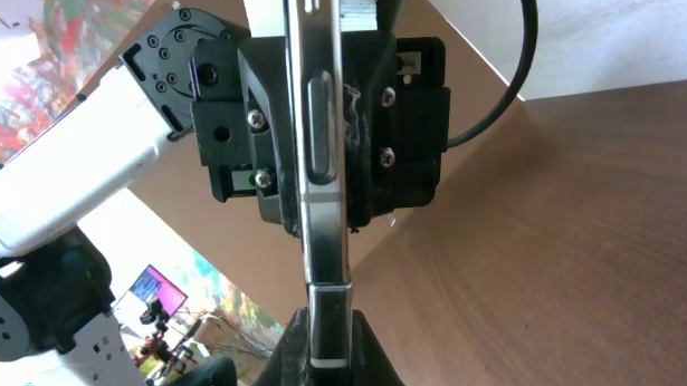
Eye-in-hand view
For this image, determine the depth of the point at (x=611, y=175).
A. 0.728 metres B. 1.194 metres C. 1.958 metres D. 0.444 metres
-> D. 0.444 metres
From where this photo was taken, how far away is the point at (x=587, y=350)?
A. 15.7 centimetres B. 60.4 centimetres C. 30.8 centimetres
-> C. 30.8 centimetres
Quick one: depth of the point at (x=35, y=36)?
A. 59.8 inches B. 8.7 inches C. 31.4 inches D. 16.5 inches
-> A. 59.8 inches
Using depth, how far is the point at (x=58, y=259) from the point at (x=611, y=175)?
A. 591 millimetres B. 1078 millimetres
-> A. 591 millimetres
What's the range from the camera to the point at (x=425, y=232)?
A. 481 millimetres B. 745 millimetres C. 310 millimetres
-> B. 745 millimetres
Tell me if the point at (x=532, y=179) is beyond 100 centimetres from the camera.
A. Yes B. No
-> B. No
